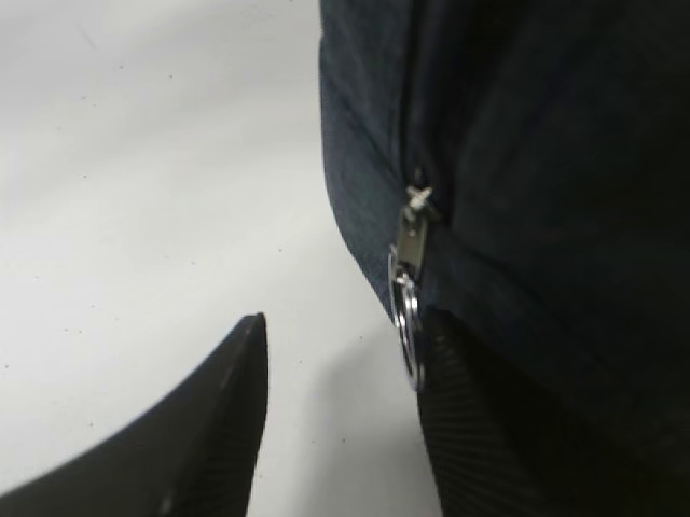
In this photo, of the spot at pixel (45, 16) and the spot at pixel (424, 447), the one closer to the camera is the spot at pixel (424, 447).
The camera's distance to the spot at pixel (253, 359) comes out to 10.1 cm.
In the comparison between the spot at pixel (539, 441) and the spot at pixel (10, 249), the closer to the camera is the spot at pixel (539, 441).
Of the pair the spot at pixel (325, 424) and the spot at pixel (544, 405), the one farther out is the spot at pixel (325, 424).
